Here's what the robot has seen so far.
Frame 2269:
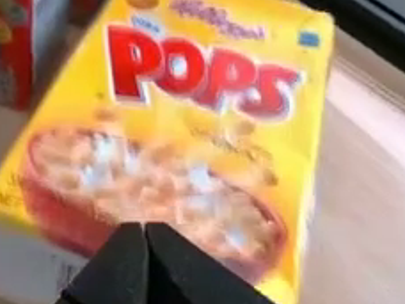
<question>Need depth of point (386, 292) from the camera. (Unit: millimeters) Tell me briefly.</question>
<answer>The z-distance from the camera to point (386, 292) is 246 millimeters.</answer>
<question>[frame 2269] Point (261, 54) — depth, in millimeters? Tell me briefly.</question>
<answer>Point (261, 54) has a depth from the camera of 184 millimeters.</answer>
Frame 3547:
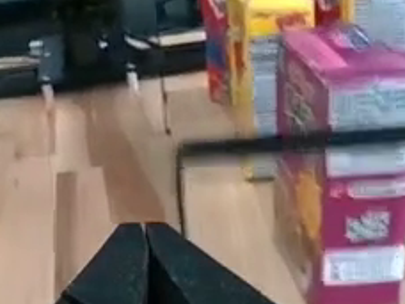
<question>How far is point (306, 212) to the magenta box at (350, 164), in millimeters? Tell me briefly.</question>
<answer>Measured point to point, point (306, 212) and the magenta box at (350, 164) are 40 millimeters apart.</answer>
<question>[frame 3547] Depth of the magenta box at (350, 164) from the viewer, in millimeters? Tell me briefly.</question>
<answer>The magenta box at (350, 164) is at a depth of 252 millimeters.</answer>
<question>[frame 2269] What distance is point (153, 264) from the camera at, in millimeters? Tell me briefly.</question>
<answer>The z-distance from the camera to point (153, 264) is 89 millimeters.</answer>
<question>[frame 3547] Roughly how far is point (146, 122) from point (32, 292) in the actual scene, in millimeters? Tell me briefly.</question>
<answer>Straight-line distance, point (146, 122) to point (32, 292): 279 millimeters.</answer>
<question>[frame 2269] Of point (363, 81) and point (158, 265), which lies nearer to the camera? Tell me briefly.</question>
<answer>Of point (363, 81) and point (158, 265), nearest the camera position is point (158, 265).</answer>
